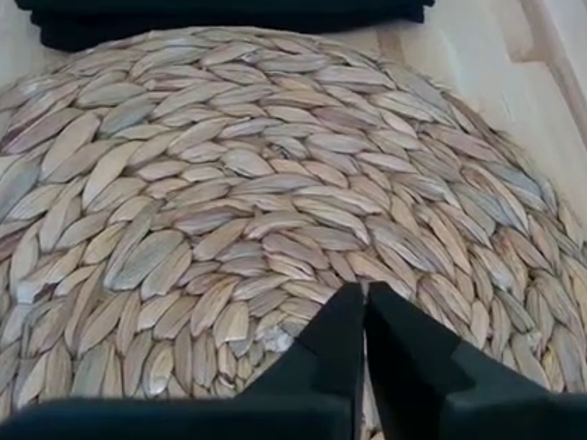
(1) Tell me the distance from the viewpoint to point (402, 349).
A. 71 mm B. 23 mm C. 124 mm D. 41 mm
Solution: A
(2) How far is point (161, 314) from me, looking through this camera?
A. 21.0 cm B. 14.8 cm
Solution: A
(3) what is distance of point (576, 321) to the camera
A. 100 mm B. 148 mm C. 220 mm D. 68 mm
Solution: C
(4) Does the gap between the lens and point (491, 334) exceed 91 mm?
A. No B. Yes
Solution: B
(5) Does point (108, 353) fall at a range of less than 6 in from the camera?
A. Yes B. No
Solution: B
